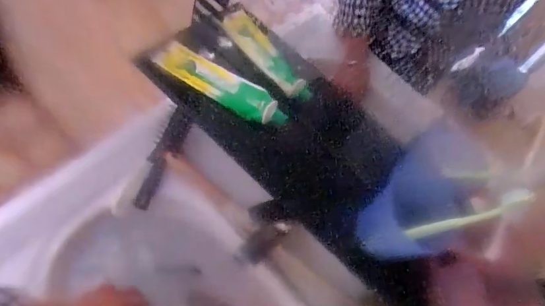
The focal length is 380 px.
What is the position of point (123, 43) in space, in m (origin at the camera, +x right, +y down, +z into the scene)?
(-0.294, -0.216, 0.742)

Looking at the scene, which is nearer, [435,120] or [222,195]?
[222,195]

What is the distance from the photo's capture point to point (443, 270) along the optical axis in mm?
508

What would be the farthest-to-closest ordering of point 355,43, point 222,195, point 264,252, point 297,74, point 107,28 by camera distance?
point 355,43, point 107,28, point 222,195, point 264,252, point 297,74

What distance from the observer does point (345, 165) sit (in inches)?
21.29

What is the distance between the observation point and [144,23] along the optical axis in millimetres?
702

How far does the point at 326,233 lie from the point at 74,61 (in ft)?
2.156

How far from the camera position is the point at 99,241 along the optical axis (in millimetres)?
601

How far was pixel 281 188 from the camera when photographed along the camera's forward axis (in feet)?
1.834

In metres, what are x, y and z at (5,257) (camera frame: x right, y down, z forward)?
(-0.391, 0.153, 0.549)

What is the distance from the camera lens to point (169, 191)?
2.048 ft

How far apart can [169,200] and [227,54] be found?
0.255m

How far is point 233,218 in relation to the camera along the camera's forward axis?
2.071 feet

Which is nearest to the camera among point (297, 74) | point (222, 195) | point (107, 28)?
point (297, 74)

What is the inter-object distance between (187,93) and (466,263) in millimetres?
430

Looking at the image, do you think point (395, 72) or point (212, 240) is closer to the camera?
point (212, 240)

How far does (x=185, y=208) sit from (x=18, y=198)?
0.797ft

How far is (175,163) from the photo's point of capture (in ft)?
2.082

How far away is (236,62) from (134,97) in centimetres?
38.5

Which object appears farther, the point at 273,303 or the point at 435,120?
the point at 435,120

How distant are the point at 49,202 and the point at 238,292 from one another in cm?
33.4

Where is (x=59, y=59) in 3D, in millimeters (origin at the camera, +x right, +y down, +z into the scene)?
(-469, -207, 825)

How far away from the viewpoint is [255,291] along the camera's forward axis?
0.648 m
